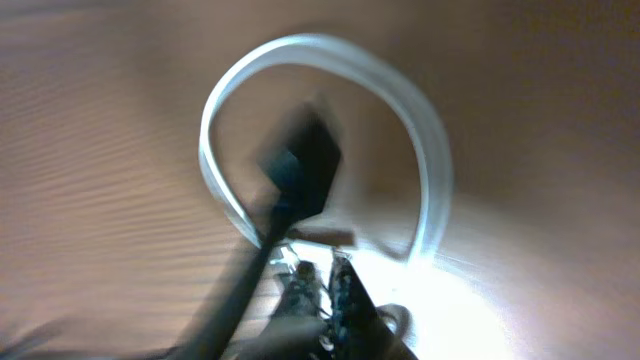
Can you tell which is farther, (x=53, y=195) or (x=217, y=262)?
(x=53, y=195)

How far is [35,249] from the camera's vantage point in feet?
0.649

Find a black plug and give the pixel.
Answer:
(299,159)

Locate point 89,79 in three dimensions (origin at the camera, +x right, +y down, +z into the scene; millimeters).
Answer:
(-125, -54, 176)

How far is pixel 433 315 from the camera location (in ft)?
0.440

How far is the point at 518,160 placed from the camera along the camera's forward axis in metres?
0.121

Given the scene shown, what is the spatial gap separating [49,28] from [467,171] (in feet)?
0.762

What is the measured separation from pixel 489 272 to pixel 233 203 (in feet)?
0.377

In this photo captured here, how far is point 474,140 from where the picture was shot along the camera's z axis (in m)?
0.125

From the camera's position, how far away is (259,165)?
0.496 feet

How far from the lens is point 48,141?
188 millimetres

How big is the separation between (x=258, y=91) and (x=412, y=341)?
0.423 ft

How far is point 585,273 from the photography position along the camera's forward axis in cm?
11.8

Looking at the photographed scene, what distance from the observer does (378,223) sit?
136 millimetres

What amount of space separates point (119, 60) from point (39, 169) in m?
0.087

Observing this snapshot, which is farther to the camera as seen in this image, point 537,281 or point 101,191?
point 101,191

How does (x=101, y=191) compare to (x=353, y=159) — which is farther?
(x=101, y=191)

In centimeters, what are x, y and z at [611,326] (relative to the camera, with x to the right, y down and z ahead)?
(10.7, 5.4, 11.7)
